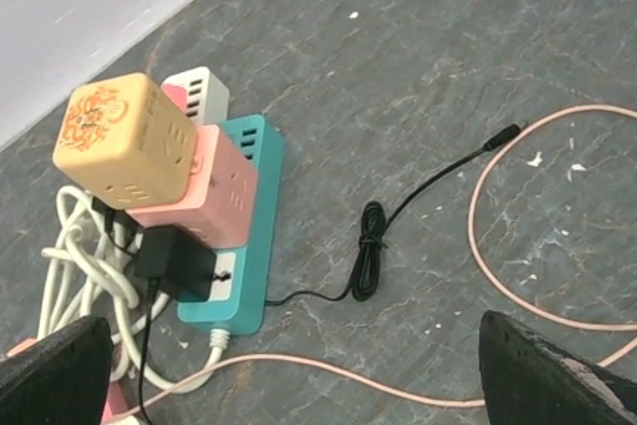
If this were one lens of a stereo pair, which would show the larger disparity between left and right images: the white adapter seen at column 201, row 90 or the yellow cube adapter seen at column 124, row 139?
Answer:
the yellow cube adapter
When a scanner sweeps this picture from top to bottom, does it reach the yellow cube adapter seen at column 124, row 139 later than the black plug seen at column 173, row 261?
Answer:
no
